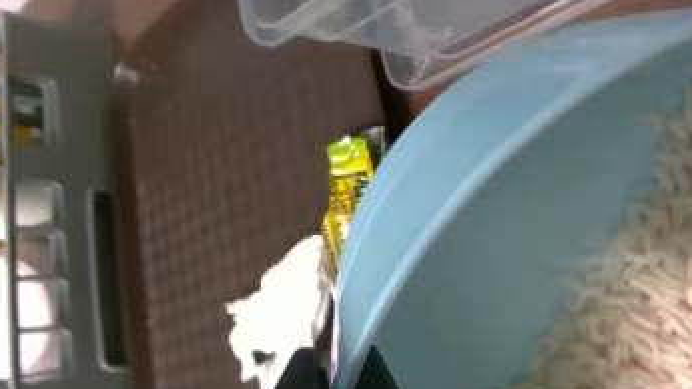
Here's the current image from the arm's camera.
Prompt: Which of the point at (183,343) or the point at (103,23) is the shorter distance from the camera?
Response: The point at (183,343)

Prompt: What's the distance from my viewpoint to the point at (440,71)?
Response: Roughly 12.8 in

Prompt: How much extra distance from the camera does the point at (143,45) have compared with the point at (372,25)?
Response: Roughly 10.5 in

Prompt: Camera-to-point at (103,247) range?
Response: Roughly 20.9 in

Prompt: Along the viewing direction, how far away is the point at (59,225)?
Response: Roughly 20.4 in

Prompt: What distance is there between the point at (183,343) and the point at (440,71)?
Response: Roughly 11.2 in

